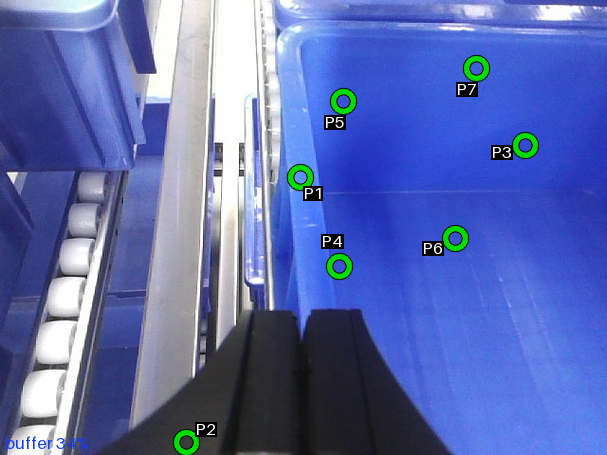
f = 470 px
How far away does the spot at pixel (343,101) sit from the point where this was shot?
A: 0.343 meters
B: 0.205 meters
A
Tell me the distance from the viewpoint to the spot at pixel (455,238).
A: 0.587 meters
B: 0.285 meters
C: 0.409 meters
C
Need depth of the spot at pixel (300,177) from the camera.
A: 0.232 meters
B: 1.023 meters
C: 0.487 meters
A
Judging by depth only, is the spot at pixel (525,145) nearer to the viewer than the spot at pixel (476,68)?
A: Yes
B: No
B
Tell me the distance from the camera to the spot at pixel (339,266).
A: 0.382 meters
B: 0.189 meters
A
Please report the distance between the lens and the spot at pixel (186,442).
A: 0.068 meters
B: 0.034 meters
A
